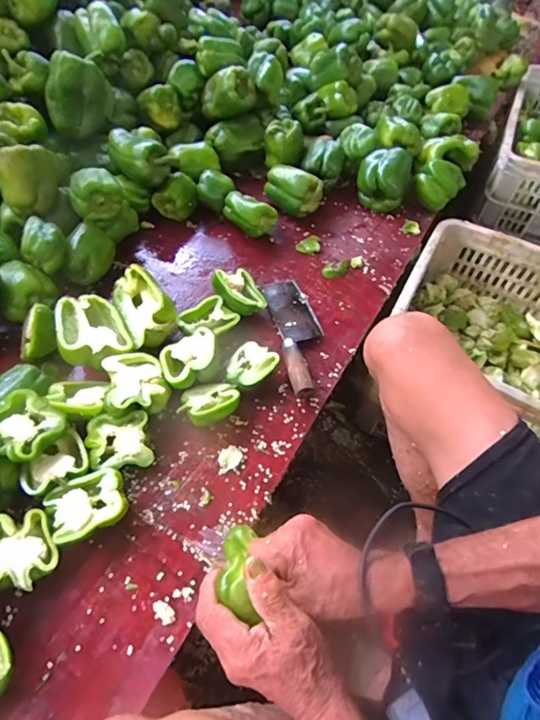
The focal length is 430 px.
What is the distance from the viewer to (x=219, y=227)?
0.824m

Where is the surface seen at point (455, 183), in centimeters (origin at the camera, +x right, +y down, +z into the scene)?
(35.9, -34.0, 83.5)

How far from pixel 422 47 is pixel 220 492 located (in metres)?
1.088

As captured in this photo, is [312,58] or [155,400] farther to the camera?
[312,58]

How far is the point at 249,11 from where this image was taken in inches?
45.02

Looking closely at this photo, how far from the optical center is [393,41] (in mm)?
985

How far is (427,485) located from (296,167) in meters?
0.592

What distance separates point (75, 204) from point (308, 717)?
704 mm

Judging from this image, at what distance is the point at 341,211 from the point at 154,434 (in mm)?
563

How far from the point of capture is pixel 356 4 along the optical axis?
1.105 m

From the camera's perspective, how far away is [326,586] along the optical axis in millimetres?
361

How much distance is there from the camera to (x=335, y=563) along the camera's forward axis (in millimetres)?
376

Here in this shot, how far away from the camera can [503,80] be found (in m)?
1.034

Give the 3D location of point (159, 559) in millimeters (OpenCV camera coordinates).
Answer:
(-124, 224, 484)

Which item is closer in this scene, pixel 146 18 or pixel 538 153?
pixel 146 18

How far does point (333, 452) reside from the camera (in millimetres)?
874

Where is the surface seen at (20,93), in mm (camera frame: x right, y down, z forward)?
(-440, -469, 762)

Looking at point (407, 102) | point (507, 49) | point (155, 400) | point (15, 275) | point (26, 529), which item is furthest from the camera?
point (507, 49)

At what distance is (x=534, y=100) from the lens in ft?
3.608

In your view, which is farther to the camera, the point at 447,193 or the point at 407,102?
the point at 407,102

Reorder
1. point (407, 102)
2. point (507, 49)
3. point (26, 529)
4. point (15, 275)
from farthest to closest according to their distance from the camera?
point (507, 49) → point (407, 102) → point (15, 275) → point (26, 529)

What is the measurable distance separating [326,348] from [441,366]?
21.3cm

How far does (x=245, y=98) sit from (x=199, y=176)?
168mm
